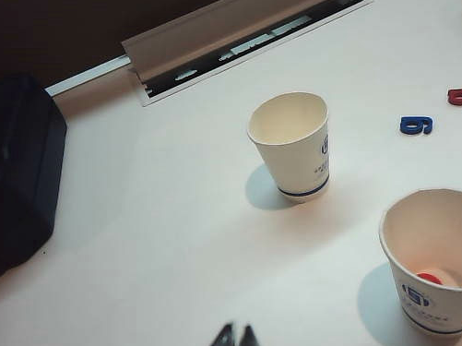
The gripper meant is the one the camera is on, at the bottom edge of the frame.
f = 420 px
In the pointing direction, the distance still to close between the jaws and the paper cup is 17.3 cm.
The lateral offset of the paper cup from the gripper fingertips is 13.0 cm right.
